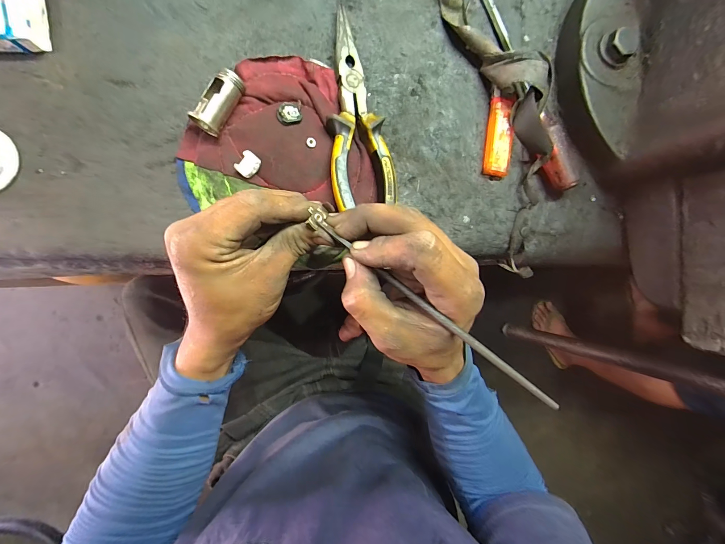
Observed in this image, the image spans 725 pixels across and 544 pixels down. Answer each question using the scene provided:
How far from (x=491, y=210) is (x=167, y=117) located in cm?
29.2

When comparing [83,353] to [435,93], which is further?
[83,353]

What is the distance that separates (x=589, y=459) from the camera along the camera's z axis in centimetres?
128.4

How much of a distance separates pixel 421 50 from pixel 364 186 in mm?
136

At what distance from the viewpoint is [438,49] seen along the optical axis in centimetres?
28.3

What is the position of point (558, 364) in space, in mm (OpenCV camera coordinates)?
(812, 382, 1279)

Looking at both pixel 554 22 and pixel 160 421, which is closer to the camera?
pixel 160 421

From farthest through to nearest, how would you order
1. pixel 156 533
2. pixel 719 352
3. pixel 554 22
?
pixel 554 22 → pixel 156 533 → pixel 719 352

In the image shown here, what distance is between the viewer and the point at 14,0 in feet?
0.728

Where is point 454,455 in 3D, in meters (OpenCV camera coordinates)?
(0.091, 0.182, 0.307)

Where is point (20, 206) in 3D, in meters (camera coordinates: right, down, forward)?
(-0.266, -0.051, 0.240)

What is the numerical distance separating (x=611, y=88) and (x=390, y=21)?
8.02 inches

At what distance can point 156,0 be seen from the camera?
0.800 ft

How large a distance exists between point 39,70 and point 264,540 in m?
0.400

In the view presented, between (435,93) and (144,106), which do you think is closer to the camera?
(144,106)

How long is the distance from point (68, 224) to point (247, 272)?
0.168 meters

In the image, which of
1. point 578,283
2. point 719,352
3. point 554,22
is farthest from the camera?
point 578,283

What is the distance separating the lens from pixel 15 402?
956mm

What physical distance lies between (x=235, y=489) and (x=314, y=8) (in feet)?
1.447

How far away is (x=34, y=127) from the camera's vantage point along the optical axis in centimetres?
24.2

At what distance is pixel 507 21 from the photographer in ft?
0.965

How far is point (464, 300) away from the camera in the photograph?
0.582 ft

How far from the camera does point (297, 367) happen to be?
0.531 meters
